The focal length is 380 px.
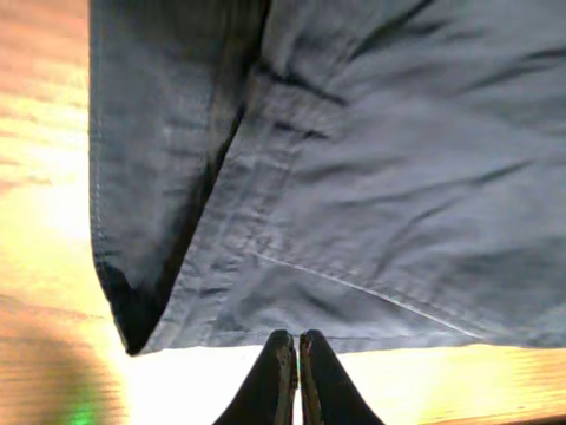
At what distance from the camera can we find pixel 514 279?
0.646 ft

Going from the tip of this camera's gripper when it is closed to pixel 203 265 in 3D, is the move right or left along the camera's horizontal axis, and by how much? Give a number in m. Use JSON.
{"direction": "left", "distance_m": 0.033}

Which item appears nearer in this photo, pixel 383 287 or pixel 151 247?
pixel 151 247

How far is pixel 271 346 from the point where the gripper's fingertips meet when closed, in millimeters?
16

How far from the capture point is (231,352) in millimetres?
199

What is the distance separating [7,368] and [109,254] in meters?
0.077

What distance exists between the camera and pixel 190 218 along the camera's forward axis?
0.152 m

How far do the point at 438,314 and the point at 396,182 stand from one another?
0.074 m

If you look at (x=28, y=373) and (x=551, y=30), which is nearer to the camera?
(x=551, y=30)

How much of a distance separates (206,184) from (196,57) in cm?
4.5

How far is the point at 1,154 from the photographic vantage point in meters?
0.131

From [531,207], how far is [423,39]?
0.107m

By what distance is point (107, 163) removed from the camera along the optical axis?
13.8cm

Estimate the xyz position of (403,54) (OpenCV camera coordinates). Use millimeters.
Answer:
(43, -56, 135)

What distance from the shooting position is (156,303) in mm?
161

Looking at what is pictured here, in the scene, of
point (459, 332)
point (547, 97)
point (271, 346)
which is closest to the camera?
point (271, 346)

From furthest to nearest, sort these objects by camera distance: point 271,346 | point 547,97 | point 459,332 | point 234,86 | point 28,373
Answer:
point 459,332 > point 28,373 > point 547,97 > point 234,86 > point 271,346

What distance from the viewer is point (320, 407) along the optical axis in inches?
2.37

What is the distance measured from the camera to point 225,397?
0.214 m

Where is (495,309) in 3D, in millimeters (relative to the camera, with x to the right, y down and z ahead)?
(111, 51, 194)

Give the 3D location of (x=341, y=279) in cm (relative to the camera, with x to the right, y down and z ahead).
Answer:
(2.6, 3.0, 17.0)

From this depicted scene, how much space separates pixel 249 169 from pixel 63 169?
66 mm

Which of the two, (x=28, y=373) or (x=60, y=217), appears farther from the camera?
(x=28, y=373)

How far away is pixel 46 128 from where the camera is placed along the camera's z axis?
13.0cm

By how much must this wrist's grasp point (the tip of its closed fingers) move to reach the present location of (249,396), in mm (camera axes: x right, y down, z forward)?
(-8, -4, -32)

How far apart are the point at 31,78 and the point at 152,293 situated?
0.089 m

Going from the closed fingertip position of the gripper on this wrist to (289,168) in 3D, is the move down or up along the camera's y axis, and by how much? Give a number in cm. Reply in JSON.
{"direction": "up", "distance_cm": 5.1}
